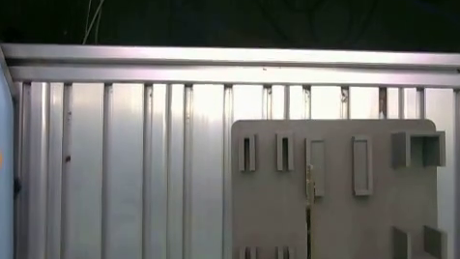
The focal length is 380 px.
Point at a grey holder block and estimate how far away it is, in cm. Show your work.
Pixel: (417, 251)
Endpoints: (394, 248), (447, 246)
Apparent size = sqrt((447 - 394)^2 + (248 - 246)^2) = 53 px
Actual size ≈ 4.9 cm
Depth = focal length * actual size / apparent size = 380 * 4.9 / 53 = 35.1 cm
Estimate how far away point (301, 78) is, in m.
0.393
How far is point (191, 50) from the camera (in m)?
0.386
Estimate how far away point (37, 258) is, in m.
0.373
